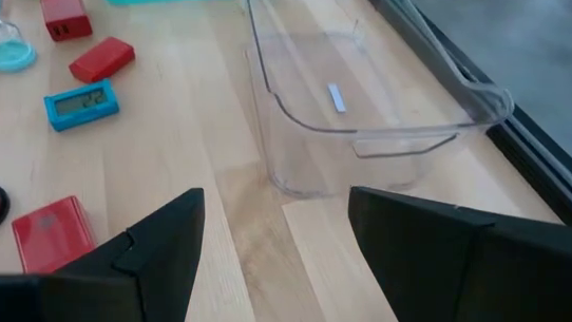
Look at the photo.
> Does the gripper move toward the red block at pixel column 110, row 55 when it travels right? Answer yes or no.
no
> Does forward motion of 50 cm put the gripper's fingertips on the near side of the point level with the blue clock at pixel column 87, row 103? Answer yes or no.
no
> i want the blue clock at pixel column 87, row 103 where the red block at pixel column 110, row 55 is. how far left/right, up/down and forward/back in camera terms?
0.8 cm to the right, then 5.6 cm up, then 3.5 cm forward
